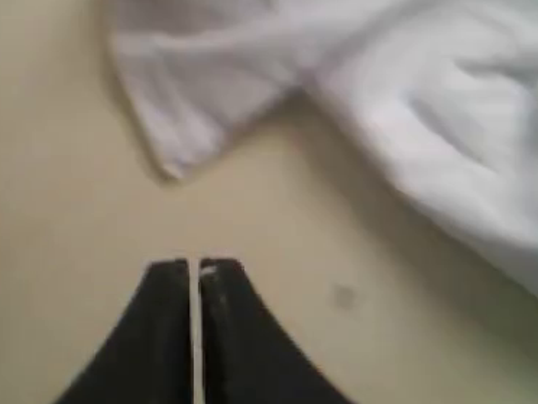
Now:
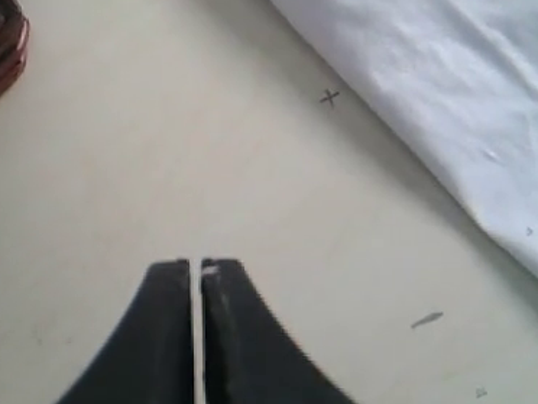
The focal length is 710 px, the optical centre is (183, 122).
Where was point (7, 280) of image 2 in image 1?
out of view
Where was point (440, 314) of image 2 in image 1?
out of view
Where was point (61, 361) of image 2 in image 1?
out of view
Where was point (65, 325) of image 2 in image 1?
out of view
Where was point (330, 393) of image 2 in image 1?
on the gripper
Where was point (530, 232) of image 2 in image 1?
out of view
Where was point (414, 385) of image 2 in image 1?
out of view
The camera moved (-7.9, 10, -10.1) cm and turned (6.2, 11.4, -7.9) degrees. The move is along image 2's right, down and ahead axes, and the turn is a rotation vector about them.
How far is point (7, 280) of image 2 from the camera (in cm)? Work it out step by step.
In image 1: out of view, so can't triangulate
Depth ≈ 32.7 cm
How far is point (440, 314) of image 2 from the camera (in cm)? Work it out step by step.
In image 1: out of view, so can't triangulate
Depth ≈ 28.9 cm
